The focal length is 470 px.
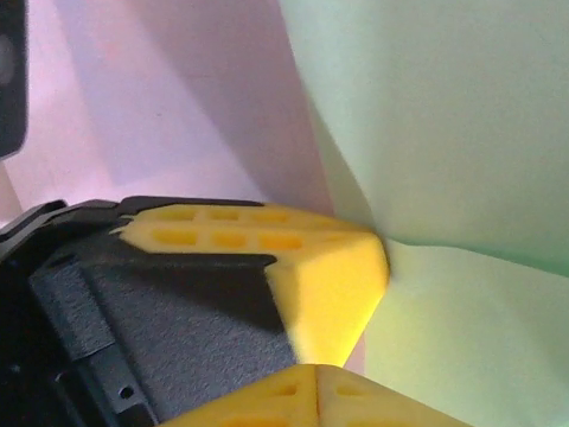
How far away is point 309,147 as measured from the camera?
130 millimetres

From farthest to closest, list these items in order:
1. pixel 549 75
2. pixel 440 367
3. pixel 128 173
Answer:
1. pixel 128 173
2. pixel 440 367
3. pixel 549 75

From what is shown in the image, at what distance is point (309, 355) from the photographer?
0.099 metres

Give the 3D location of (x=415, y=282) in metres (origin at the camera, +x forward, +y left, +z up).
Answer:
(0.117, -0.034, -0.018)

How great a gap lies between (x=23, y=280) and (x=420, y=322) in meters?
0.093

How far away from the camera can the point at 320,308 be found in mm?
100

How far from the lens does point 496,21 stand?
0.079 metres

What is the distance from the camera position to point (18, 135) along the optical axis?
114 mm

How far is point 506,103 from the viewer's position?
0.083m

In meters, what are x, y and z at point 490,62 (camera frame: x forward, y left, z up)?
(0.083, -0.037, 0.027)

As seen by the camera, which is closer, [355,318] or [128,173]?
[355,318]

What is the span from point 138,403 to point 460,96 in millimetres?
94

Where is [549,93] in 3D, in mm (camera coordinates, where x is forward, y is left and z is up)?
(77, -45, 20)

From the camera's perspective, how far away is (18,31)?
0.356ft

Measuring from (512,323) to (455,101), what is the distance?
5.0cm

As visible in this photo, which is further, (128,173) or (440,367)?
(128,173)

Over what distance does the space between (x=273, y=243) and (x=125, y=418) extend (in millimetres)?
51

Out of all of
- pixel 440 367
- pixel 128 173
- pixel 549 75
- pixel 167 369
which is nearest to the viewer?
pixel 549 75

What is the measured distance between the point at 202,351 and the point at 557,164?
7.7cm

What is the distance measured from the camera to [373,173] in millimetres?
114

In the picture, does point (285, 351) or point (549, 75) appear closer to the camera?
point (549, 75)

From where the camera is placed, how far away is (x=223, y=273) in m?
0.092
